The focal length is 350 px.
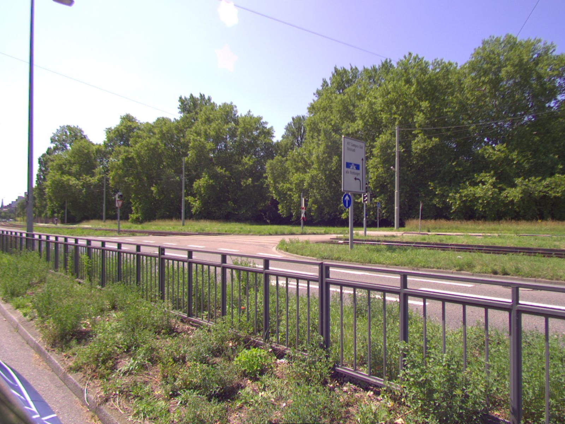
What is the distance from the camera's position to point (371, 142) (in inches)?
1951

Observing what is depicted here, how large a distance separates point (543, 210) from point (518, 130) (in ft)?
29.3

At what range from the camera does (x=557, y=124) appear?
39.7m

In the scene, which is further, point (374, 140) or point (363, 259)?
point (374, 140)

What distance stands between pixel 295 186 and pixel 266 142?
75.8 feet

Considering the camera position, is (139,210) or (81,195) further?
(81,195)

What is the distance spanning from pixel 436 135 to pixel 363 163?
34132 millimetres

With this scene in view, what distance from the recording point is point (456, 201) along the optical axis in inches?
1445

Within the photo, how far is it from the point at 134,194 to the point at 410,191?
5183 centimetres

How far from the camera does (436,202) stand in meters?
39.6

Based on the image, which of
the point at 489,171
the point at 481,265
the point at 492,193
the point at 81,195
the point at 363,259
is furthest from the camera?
the point at 81,195

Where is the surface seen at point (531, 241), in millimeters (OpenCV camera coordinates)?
(12642, 1440, 17289)

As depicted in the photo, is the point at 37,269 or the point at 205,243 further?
the point at 205,243

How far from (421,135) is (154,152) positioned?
157 feet

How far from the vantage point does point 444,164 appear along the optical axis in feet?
134

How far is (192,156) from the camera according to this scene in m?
67.0

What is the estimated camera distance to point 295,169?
53681mm

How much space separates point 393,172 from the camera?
135ft

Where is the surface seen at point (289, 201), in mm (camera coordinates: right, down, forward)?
(1102, -1494, 54415)

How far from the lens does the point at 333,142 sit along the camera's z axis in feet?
159

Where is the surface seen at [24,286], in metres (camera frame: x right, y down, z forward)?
(-4.39, 1.23, 6.25)

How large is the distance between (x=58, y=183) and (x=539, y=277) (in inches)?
3675

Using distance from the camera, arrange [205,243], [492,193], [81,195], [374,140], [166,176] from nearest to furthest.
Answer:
[205,243]
[492,193]
[374,140]
[166,176]
[81,195]
